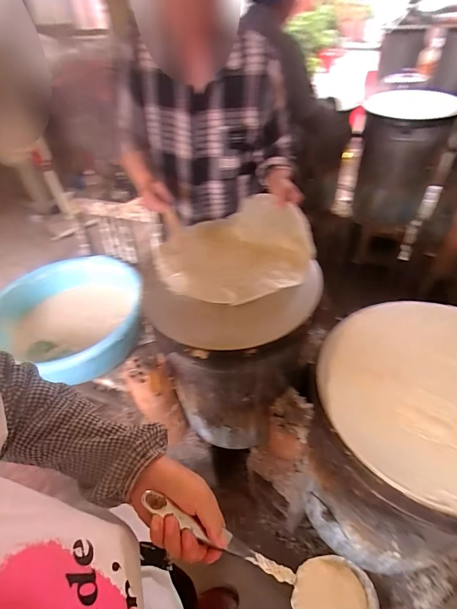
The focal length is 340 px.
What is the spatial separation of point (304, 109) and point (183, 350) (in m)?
0.88

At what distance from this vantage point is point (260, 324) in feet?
2.17

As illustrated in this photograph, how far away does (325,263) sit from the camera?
2140 mm

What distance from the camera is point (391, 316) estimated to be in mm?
645

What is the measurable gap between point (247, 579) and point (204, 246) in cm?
110.2

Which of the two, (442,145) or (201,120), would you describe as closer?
(201,120)

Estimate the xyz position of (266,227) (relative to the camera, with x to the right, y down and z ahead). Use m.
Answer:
(0.096, -0.191, 0.853)

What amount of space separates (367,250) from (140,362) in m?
1.60

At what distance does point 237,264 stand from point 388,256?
1.45 m

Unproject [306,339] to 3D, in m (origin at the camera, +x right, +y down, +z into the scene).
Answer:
(0.186, 0.082, 0.793)

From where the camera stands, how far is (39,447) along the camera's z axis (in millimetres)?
346

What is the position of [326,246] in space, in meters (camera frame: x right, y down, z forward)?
(0.597, -0.349, 2.076)

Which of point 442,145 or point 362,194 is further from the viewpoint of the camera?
point 362,194

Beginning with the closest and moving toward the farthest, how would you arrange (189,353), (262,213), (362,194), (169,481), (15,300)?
(169,481), (189,353), (262,213), (15,300), (362,194)

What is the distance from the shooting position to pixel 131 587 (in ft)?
0.91

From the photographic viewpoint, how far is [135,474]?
0.34 meters

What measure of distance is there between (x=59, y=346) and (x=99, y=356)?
0.25m

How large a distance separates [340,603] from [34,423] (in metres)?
0.43

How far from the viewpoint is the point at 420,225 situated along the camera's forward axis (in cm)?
198.1

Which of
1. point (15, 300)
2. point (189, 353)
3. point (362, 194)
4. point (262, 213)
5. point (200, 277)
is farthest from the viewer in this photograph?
point (362, 194)

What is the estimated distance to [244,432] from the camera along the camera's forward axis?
2.968ft

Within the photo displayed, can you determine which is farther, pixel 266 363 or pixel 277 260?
pixel 277 260

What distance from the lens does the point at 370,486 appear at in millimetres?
470
